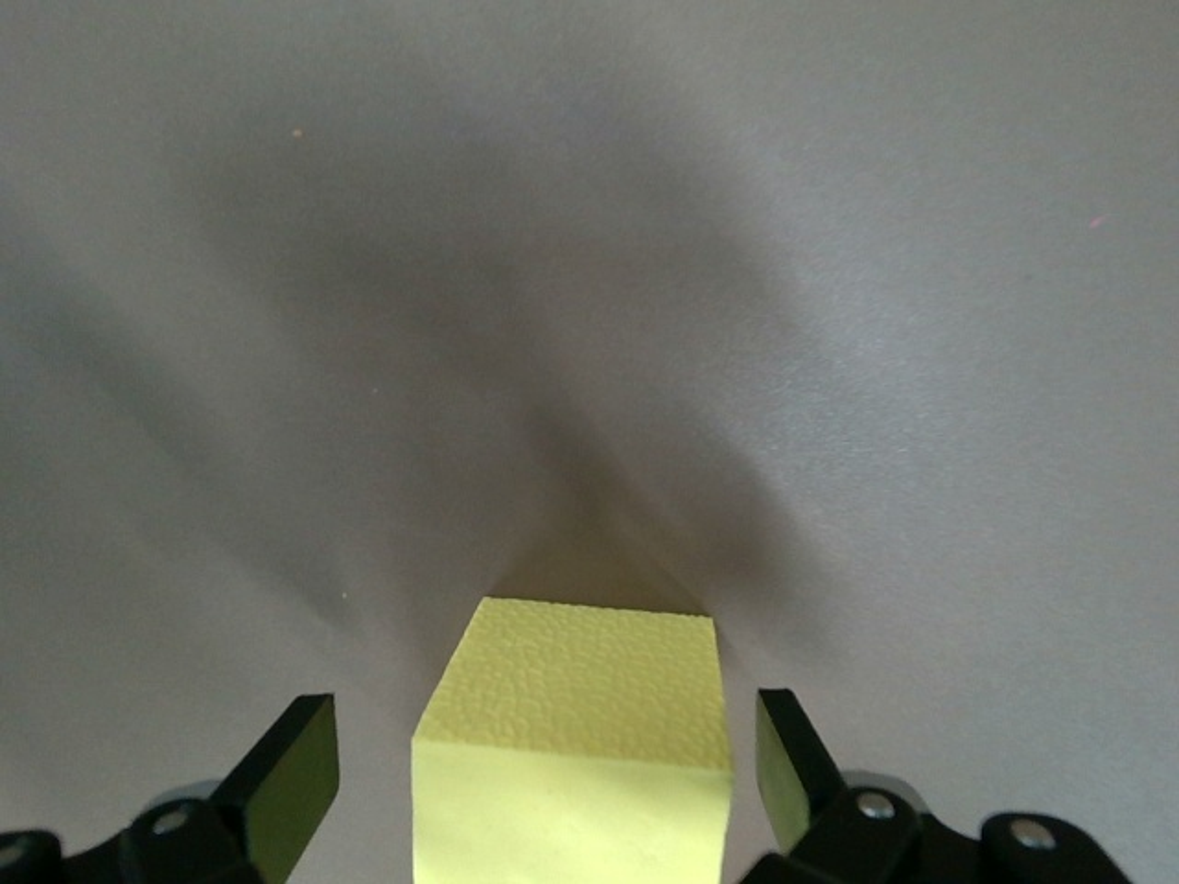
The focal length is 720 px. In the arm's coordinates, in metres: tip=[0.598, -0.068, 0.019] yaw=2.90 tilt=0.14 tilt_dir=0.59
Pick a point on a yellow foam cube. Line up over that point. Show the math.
Yellow foam cube: pixel (575, 759)
Going straight down, the gripper lands at: (547, 704)
Gap right in the image ≈ 0.011 m
Gap up in the image ≈ 0.011 m, after correcting for the viewing angle (in raw pixels, the point is below the landing spot)
Image right, in the arm's axes = (cos(yaw), sin(yaw)) = (cos(2.90), sin(2.90)) = (-0.971, 0.239)
Image up, in the arm's axes = (-sin(yaw), cos(yaw)) = (-0.239, -0.971)
Move = gap right × image right + gap up × image up = 0.011 × (-0.971, 0.239) + 0.011 × (-0.239, -0.971) = (-0.013, -0.008) m
New position = tip + move = (0.598, -0.068) + (-0.013, -0.008) = (0.585, -0.076) m
Length of the move = √((-0.013)² + (-0.008)²) = 0.015 m
Lined up already (within 0.02 m)? 0.015 < 0.02, so yes
